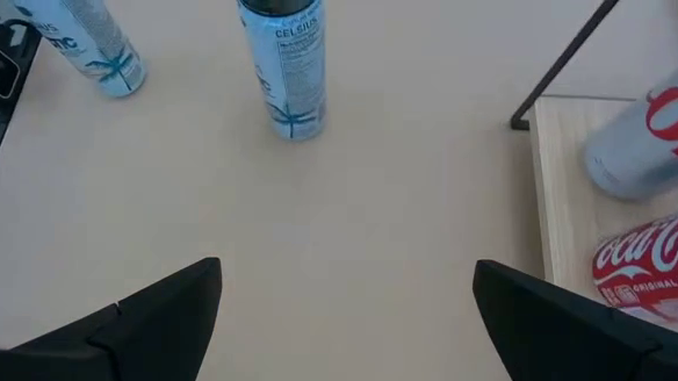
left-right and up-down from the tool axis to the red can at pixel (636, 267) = 20 cm to the right, 7 cm down
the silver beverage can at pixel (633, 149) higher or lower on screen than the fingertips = higher
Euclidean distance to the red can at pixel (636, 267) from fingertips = 24 cm
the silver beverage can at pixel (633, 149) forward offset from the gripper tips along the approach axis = 17 cm
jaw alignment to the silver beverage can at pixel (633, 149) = 21 cm to the right, 0 cm up
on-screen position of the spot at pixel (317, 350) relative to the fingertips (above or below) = below
